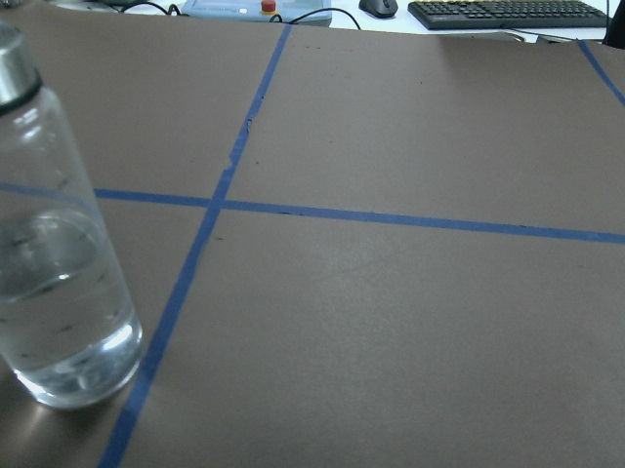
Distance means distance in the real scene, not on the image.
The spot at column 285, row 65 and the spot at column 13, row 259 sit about 429 mm from each other.
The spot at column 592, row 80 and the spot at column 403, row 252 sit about 411 mm from each other.
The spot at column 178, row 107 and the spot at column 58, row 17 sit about 328 mm from each other.
